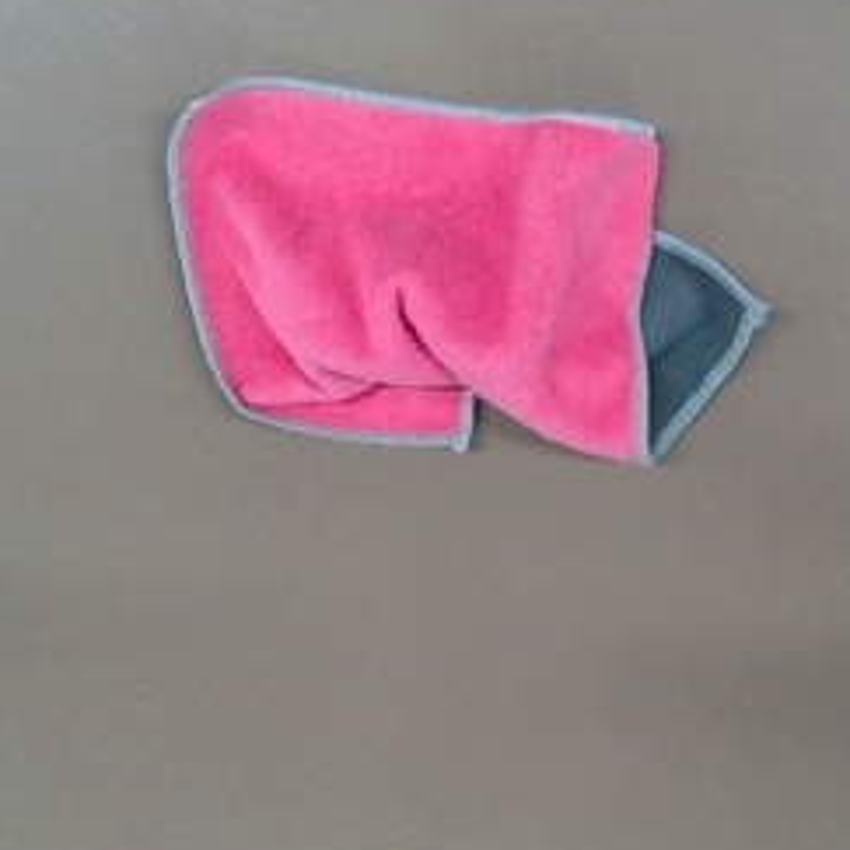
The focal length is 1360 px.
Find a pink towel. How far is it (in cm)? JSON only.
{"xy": [397, 260], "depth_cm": 55.0}
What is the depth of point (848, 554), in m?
0.591
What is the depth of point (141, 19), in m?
0.543
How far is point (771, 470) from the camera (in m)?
0.583
